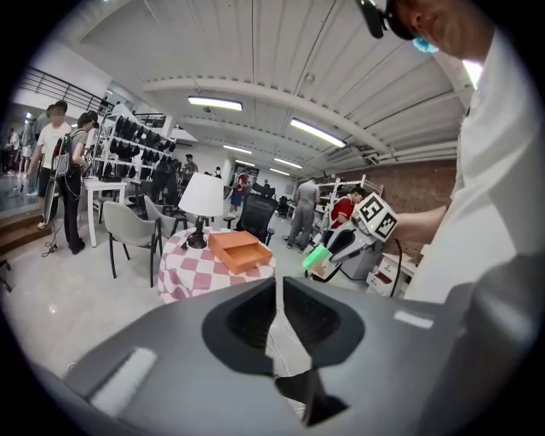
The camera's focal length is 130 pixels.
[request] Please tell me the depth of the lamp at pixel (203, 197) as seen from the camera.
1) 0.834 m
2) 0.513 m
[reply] 2)
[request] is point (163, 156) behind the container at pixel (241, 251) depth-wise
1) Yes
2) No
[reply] 1)
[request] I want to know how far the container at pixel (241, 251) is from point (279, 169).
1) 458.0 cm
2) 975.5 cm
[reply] 1)
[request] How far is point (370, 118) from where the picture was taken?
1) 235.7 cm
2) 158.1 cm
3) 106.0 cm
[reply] 2)
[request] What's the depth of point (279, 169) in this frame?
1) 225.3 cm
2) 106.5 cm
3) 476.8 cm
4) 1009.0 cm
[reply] 3)
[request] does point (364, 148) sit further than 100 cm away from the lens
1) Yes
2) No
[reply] 1)
